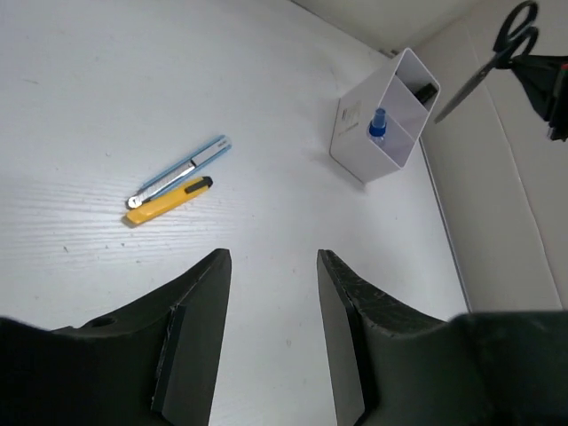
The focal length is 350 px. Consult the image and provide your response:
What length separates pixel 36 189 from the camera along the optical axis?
270 mm

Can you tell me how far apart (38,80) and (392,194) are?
1.733 feet

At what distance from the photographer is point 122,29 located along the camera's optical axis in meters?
0.36

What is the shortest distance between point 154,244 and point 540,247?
0.70 meters

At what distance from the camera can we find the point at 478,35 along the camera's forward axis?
737 millimetres

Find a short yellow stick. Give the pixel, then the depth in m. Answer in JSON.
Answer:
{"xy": [169, 200], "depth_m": 0.335}

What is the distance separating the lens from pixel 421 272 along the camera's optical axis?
611mm

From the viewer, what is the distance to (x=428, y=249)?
654 mm

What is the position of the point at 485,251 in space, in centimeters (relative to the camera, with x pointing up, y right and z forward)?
(-7.1, 42.4, 73.3)

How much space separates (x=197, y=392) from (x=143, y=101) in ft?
1.09

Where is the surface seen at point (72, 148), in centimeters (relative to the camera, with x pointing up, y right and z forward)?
(6.0, -18.4, 29.6)

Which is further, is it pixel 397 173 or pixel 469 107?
pixel 469 107

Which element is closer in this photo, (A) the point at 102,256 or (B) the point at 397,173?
(A) the point at 102,256

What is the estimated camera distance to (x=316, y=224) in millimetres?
471

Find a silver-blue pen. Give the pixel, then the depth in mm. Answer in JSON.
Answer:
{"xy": [182, 169], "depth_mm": 358}

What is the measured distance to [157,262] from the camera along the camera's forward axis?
1.038 ft

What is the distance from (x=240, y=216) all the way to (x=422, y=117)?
346 millimetres

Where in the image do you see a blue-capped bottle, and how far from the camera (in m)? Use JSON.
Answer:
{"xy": [379, 124], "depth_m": 0.475}

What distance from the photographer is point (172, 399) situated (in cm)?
7.6

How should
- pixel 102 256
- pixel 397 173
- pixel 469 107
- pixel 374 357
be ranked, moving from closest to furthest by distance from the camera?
pixel 374 357
pixel 102 256
pixel 397 173
pixel 469 107
